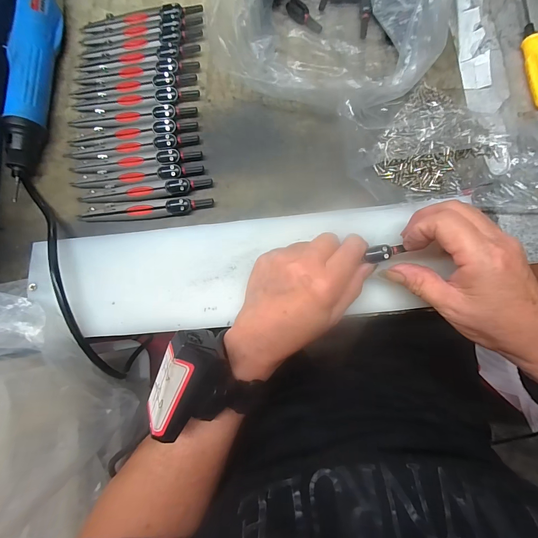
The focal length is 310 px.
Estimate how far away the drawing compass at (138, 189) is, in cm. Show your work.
Edge pixels: (79, 198), (213, 184)
Real span across the view ≈ 12.7 cm
Span in pixels = sqrt((213 - 79)^2 + (198 - 184)^2) = 135 px
Distance = focal length * real span / span in pixels = 310 * 12.7 / 135 = 29.2 cm
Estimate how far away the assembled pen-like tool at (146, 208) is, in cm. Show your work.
Edge pixels: (79, 217), (214, 203)
Real span across the view ≈ 12.7 cm
Span in pixels = sqrt((214 - 79)^2 + (217 - 203)^2) = 136 px
Distance = focal length * real span / span in pixels = 310 * 12.7 / 136 = 28.9 cm
